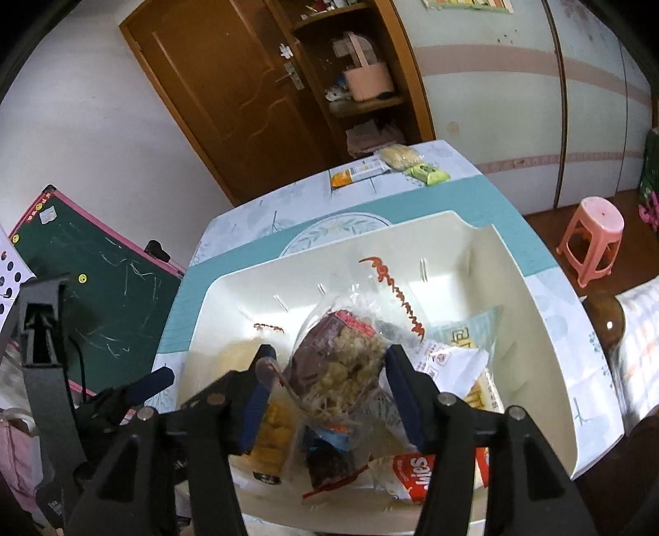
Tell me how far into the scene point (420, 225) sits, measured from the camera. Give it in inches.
8.9 inches

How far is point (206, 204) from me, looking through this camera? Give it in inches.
55.2 inches

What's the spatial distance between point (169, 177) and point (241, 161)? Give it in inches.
20.1 inches

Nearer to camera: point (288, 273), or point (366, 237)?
point (366, 237)

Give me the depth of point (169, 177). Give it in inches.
43.6 inches

